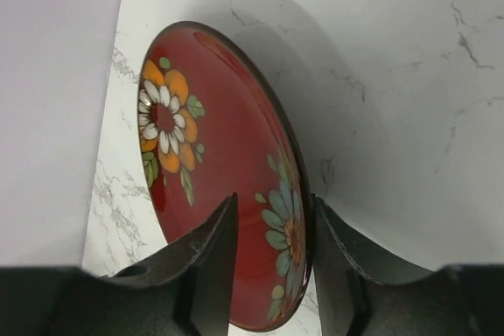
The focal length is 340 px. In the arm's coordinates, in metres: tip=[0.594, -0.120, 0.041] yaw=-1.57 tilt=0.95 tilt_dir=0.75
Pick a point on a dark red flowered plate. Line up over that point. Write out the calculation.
Dark red flowered plate: pixel (216, 136)
Where the gripper would land: (282, 201)
Gap right in the image: about -0.048 m
Gap up in the image: about 0.024 m
Image right, in the arm's axes = (cos(yaw), sin(yaw)) = (cos(-1.57), sin(-1.57)) = (0.001, -1.000)
Image up, in the arm's axes = (-sin(yaw), cos(yaw)) = (1.000, 0.001)
Move = gap right * image right + gap up * image up = -0.048 * (0.001, -1.000) + 0.024 * (1.000, 0.001) = (0.024, 0.048) m
New position = tip + move = (0.594, -0.120) + (0.024, 0.048) = (0.618, -0.072) m
Distance to move = sqrt(0.024^2 + 0.048^2) = 0.054 m
Already lined up (within 0.02 m)? 0.054 >= 0.02, so no
